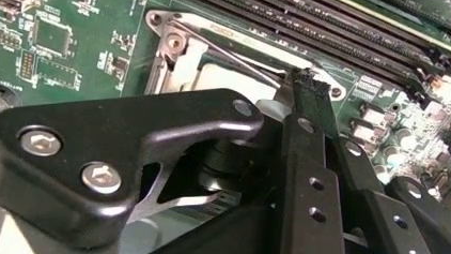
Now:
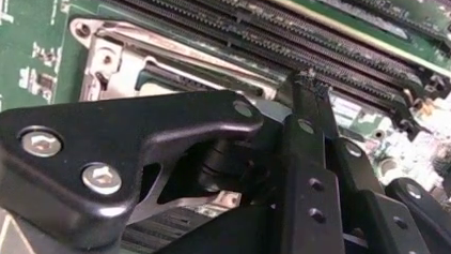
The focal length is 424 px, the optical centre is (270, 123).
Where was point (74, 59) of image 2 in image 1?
[146, 44]
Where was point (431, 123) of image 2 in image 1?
[440, 95]
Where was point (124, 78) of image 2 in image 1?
[189, 60]
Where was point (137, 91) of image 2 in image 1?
[198, 71]
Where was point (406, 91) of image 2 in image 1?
[419, 70]
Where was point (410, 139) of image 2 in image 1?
[423, 109]
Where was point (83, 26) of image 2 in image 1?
[156, 16]
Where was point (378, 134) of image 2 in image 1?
[395, 107]
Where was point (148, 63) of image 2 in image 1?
[209, 47]
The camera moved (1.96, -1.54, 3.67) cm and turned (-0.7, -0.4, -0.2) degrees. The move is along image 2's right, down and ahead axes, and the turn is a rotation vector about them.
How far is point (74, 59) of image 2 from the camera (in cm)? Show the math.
Same point in image 1: (146, 44)
Lens distortion: small
With the camera's turn undone = (146, 44) rotated by (0.7, 0.4, 0.2) degrees = (149, 38)
Shift in x = 149 − 74 = 75 px
Pixels from centre = 149 − 270 = -121 px
Depth = (focal length × move right − pixels from centre × move ahead) / shift = (424 × 1.96 − (-121) × 3.67) / 75 = (831.04 − (-444.07)) / 75 = 1275.11 / 75 = 17.0 cm
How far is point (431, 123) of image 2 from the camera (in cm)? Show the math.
Same point in image 1: (440, 95)
Lens distortion: small
With the camera's turn undone = (440, 95) rotated by (0.7, 0.4, 0.2) degrees = (444, 90)
Shift in y = 90 − 123 = -33 px
Pixels from centre = 90 − 123 = -33 px
Depth = (focal length × move down − pixels from centre × move ahead) / shift = (424 × (-1.54) − (-33) × 3.67) / (-33) = (-652.96 − (-121.11)) / (-33) = -531.85 / (-33) = 16.1 cm
